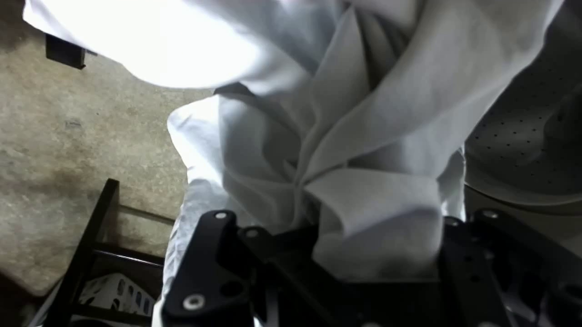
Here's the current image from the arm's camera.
Query: How far from the camera would you say the point at (94, 65) is? A rough figure will do. Tell me briefly.
Result: Estimated at 89 centimetres.
Query: How far is the point at (52, 126) away from the point at (61, 160)? A rough figure will do. Tell me briefly.
Result: My estimate is 12 centimetres.
Query: Calculate the distance from the point at (94, 65) to the point at (47, 166). A rough figure will do. Tell me briefly.
Result: Roughly 39 centimetres.
Query: Distance of the point at (117, 72) from the lens? A rough figure will do. Tell me briefly.
Result: Looks like 91 centimetres.
Query: How far from the camera would you say the point at (12, 208) is? A rough figure will do. Tell me briefly.
Result: Approximately 110 centimetres.
Query: Camera distance of the point at (47, 166)? A rough figure will do. Tell me briefly.
Result: It's about 103 centimetres away.
